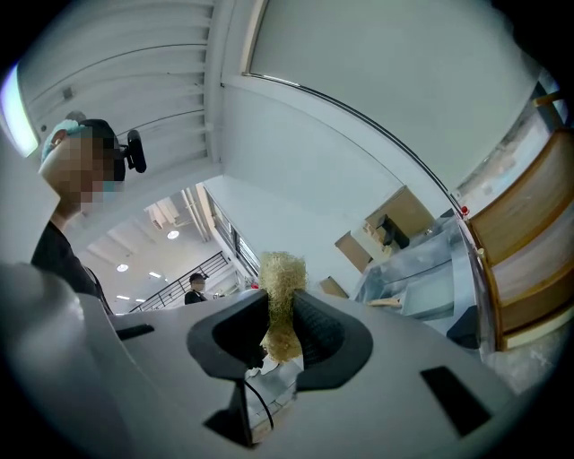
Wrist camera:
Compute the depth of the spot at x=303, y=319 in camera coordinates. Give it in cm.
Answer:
8.4 cm
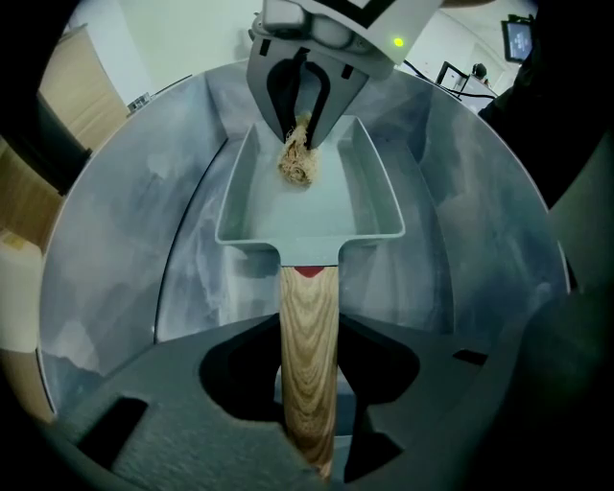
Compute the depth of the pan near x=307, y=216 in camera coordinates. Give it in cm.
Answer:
15.3 cm
